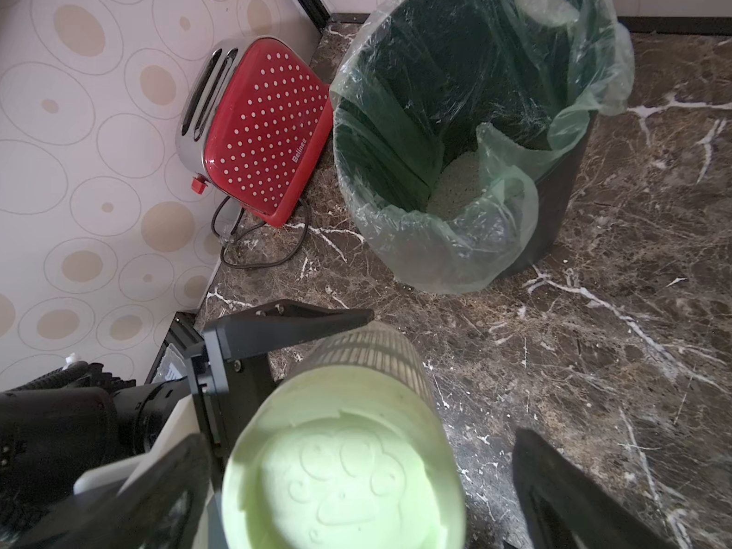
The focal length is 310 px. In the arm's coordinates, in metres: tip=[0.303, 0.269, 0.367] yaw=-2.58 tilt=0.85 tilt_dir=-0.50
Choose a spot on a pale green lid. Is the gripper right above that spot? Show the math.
Pale green lid: pixel (340, 471)
Spot straight below the gripper: (361, 448)
Offset right in the picture ~ -0.005 m
Offset up in the picture ~ -0.005 m
Picture right, in the arm's axes = (cos(yaw), sin(yaw)) = (cos(-2.58), sin(-2.58)) = (-0.846, -0.533)
Picture up, in the arm's axes = (-sin(yaw), cos(yaw)) = (0.533, -0.846)
Move = offset right * picture right + offset up * picture up = -0.005 * (-0.846, -0.533) + (-0.005) * (0.533, -0.846) = (0.002, 0.007) m
Goal = tip + move = (0.303, 0.269) + (0.002, 0.007) = (0.305, 0.276) m
Distance to move = sqrt(0.002**2 + 0.007**2) = 0.007 m
Lined up (within 0.02 m)? 0.007 < 0.02, so yes
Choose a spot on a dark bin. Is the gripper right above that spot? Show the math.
Dark bin: pixel (446, 264)
Spot straight below the gripper: (361, 448)
Offset right in the picture ~ 0.002 m
Offset up in the picture ~ 0.084 m
Picture right, in the arm's axes = (cos(yaw), sin(yaw)) = (cos(-2.58), sin(-2.58)) = (-0.846, -0.533)
Picture up, in the arm's axes = (-sin(yaw), cos(yaw)) = (0.533, -0.846)
Move = offset right * picture right + offset up * picture up = 0.002 * (-0.846, -0.533) + 0.084 * (0.533, -0.846) = (0.043, -0.072) m
Goal = tip + move = (0.303, 0.269) + (0.043, -0.072) = (0.346, 0.197) m
Distance to move = sqrt(0.043**2 + (-0.072)**2) = 0.084 m
Lined up (within 0.02 m)? 0.084 >= 0.02, so no
